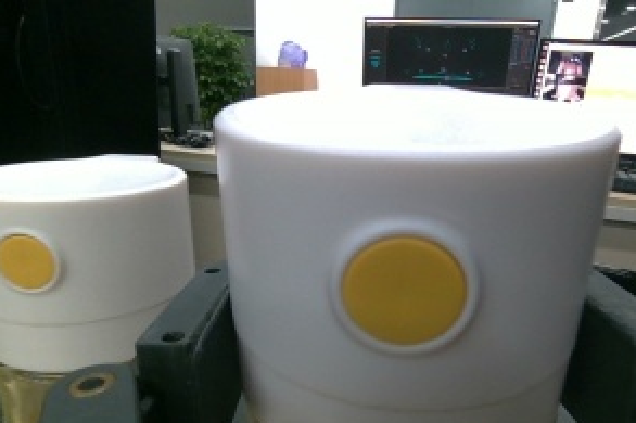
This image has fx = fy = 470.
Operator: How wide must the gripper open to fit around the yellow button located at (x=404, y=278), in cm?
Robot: 1.5 centimetres.
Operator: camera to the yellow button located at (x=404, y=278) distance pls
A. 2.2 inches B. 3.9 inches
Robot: A. 2.2 inches
